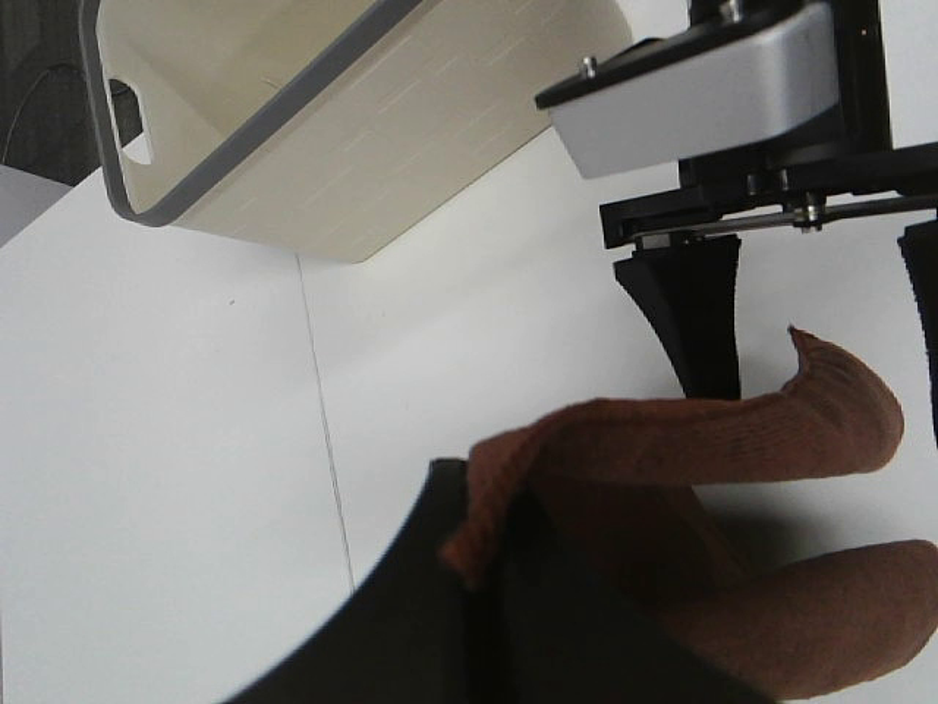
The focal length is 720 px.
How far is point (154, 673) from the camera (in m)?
0.727
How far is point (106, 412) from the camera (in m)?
0.844
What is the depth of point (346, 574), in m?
0.611
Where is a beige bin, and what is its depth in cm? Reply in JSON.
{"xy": [311, 125], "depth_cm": 45.5}
